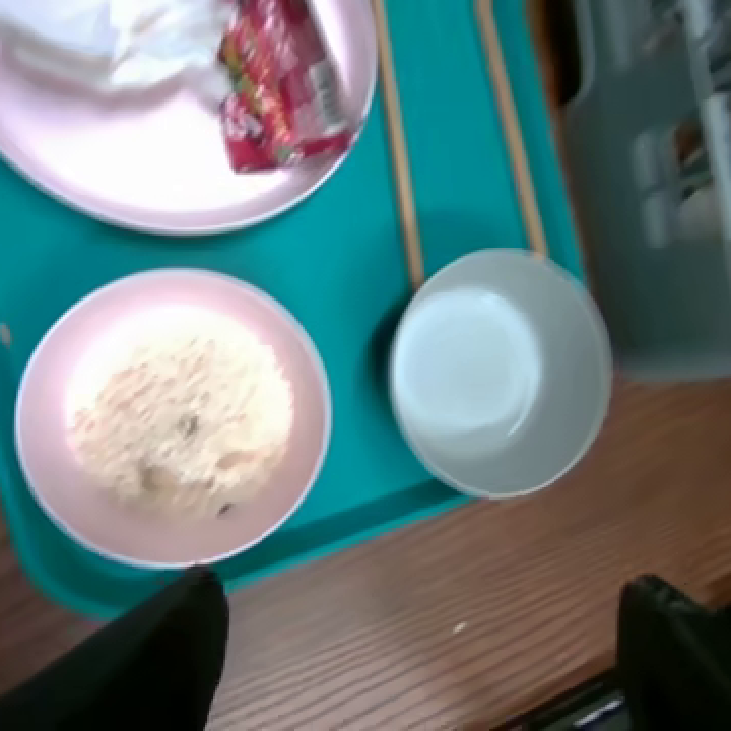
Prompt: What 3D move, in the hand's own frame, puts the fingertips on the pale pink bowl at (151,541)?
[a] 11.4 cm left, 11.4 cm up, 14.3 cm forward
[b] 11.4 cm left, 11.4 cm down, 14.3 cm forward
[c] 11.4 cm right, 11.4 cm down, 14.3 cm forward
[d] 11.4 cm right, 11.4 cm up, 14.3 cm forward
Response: [b] 11.4 cm left, 11.4 cm down, 14.3 cm forward

